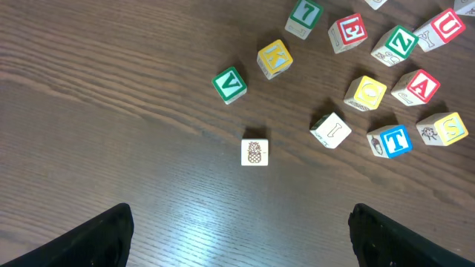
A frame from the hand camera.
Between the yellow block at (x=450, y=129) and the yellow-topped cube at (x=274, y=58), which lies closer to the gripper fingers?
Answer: The yellow-topped cube
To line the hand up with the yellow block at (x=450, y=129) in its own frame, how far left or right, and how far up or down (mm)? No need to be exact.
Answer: Right 239 mm; down 42 mm
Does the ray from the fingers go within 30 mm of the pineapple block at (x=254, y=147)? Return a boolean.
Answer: False
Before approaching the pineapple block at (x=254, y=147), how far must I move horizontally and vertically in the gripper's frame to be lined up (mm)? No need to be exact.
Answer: Right 18 mm; down 61 mm
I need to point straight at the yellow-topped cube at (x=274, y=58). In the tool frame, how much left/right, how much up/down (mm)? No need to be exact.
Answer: Right 40 mm; up 28 mm
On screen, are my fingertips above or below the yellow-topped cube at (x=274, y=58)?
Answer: Below
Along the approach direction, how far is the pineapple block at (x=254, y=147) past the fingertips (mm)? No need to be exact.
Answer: 167 mm
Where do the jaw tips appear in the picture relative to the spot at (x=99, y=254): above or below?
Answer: Above
